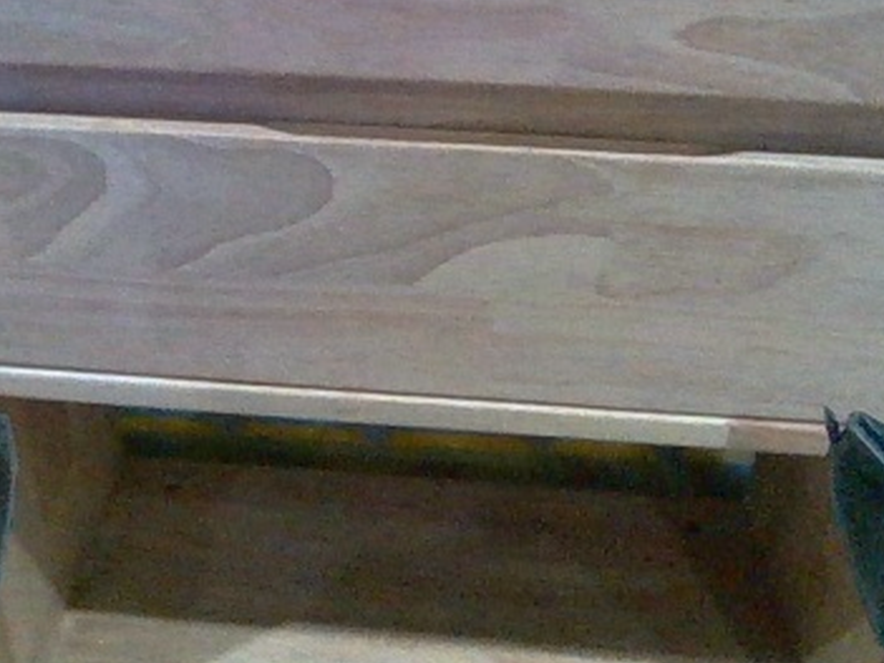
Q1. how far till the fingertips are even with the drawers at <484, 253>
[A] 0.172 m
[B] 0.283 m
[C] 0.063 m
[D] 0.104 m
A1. B

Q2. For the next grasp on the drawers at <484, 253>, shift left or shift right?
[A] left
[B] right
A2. B

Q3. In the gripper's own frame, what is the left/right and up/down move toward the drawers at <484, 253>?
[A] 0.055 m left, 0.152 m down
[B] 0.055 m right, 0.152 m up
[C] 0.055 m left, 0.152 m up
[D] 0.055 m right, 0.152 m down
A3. D

